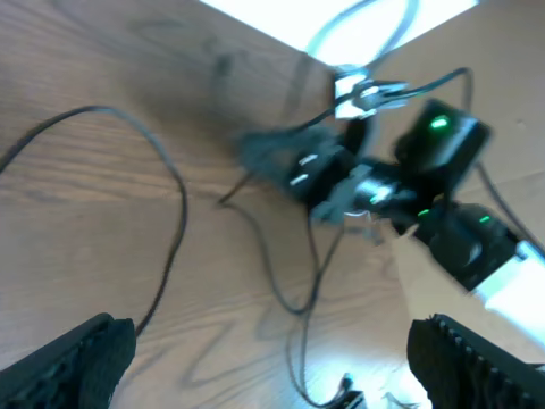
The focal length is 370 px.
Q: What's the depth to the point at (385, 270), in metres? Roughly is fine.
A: I'd say 0.94 metres.
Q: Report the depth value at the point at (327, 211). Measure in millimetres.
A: Looks like 327 millimetres.
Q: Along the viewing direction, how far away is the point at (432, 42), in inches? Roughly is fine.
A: Somewhere near 36 inches.
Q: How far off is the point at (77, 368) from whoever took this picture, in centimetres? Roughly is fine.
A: 8 centimetres from the camera.
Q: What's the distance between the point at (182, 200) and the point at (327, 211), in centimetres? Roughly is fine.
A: ~24 centimetres
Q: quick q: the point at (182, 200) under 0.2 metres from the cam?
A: No.
